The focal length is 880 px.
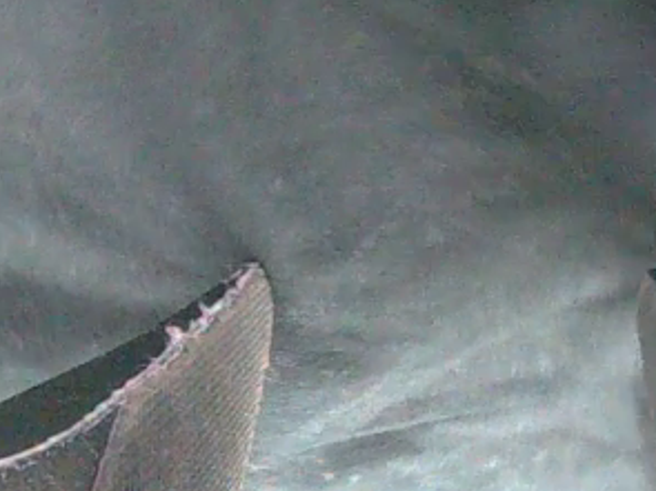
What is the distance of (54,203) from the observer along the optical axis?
0.430ft

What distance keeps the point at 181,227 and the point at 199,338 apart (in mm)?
23

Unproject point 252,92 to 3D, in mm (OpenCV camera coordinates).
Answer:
(-10, -21, 123)

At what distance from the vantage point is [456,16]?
11.7 centimetres

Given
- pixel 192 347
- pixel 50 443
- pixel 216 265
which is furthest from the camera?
pixel 216 265

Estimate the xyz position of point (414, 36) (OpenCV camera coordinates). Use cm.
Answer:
(1.2, -2.9, 11.9)

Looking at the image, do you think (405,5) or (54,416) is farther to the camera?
(405,5)

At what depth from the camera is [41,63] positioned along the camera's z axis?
0.390 feet

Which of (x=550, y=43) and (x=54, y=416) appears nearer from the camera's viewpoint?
(x=54, y=416)

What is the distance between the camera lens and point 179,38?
11.8cm

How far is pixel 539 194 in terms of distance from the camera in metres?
0.14

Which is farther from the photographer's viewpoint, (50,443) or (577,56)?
(577,56)

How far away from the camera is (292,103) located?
0.12 meters

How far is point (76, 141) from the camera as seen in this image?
12.6 centimetres

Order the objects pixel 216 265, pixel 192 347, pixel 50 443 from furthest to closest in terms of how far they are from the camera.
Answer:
pixel 216 265 → pixel 192 347 → pixel 50 443

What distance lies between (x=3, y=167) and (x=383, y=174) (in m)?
0.05

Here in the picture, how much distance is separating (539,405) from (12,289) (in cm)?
9.2

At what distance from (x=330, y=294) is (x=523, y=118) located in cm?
4.2

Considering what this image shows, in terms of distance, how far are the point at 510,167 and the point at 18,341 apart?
0.08 metres

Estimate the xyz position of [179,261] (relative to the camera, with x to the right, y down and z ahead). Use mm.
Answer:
(-22, 2, 139)

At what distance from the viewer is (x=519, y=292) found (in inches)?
5.77

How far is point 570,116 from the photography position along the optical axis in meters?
0.13

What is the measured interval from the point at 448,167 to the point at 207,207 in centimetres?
3.6
